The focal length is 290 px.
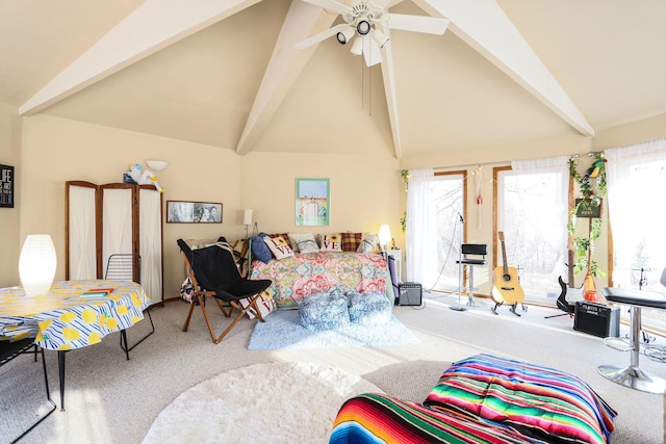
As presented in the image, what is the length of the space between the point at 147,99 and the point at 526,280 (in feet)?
19.2

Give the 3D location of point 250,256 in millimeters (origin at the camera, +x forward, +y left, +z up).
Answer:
(4340, 1218, -505)

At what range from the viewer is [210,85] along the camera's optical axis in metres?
3.81

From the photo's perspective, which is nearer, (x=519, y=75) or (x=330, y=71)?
(x=519, y=75)

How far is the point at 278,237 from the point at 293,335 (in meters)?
1.97

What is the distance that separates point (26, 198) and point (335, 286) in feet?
12.1

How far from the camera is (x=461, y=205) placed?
498cm

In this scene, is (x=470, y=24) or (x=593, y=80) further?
(x=593, y=80)

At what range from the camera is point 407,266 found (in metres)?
5.32

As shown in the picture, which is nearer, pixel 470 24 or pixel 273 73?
pixel 470 24

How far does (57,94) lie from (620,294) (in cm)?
541

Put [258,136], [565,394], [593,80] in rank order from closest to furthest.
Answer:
[565,394], [593,80], [258,136]

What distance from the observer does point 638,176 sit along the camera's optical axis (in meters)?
3.43

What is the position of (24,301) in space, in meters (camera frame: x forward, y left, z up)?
(1.88, 1.97, -0.51)

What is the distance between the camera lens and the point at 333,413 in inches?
71.4

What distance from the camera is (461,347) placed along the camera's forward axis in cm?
285

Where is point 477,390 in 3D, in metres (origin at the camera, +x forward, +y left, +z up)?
(1.41, -0.69, -0.81)

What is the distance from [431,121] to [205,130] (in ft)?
11.4

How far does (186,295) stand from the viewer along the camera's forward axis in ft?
12.6

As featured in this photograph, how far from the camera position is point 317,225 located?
540cm

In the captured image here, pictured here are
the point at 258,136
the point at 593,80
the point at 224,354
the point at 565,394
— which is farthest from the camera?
the point at 258,136

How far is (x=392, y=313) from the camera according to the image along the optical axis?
3.89 m

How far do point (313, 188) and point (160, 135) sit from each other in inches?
99.2
